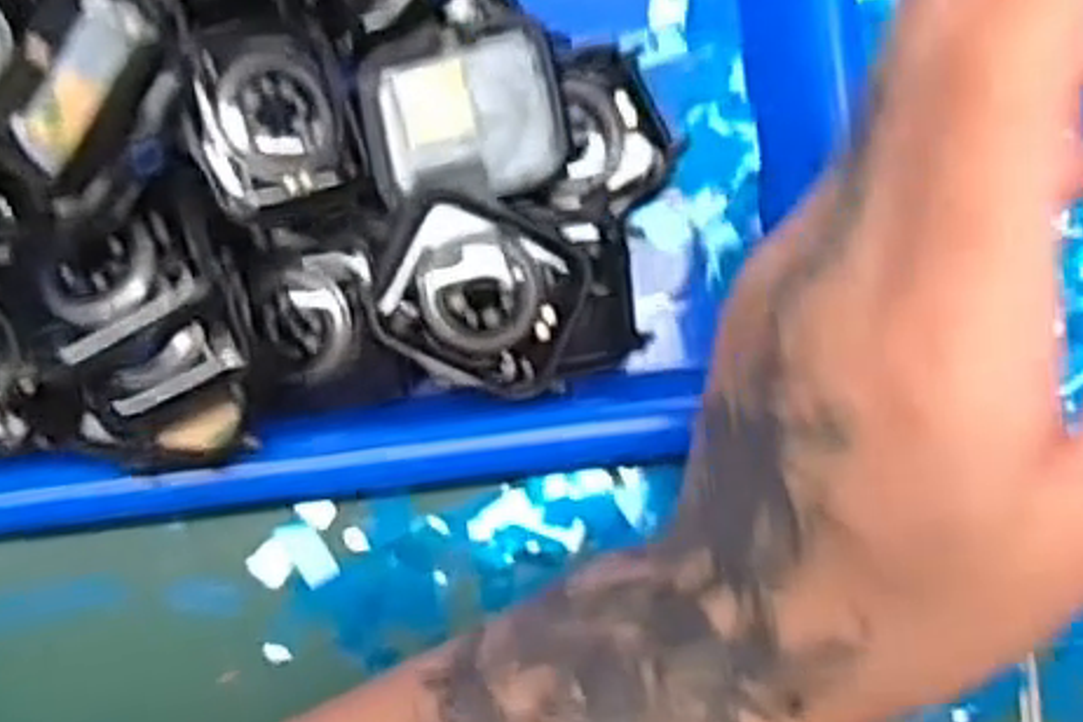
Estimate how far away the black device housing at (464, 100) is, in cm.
29.6
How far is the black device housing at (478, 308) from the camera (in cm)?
29.0
